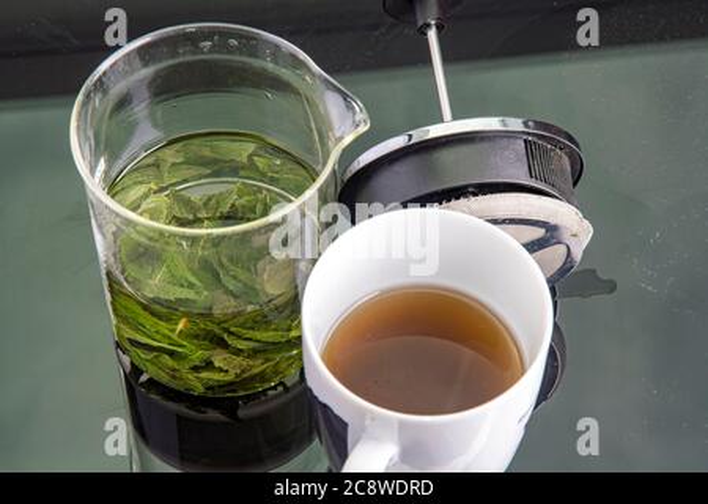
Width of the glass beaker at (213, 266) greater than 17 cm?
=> No.
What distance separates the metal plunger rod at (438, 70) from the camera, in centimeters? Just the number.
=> 71.1
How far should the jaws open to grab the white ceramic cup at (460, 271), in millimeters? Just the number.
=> 83
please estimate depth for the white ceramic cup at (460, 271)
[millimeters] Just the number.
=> 640
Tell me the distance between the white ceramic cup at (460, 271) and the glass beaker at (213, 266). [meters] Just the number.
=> 0.087
